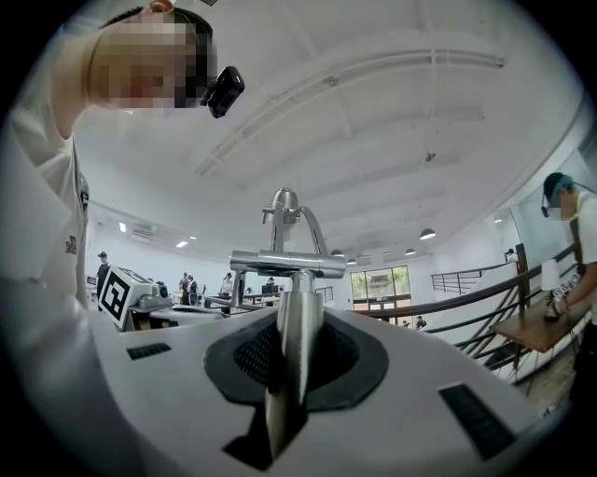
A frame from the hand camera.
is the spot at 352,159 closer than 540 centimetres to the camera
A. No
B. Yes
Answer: B.
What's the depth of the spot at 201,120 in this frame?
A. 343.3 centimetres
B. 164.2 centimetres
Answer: B.
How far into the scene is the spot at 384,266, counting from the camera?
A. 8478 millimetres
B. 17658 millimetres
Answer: A.
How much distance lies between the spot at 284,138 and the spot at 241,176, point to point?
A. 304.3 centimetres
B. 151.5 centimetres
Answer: B.
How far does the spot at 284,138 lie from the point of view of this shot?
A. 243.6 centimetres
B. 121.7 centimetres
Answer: A.
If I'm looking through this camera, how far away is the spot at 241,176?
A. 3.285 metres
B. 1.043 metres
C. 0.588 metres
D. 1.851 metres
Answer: A.
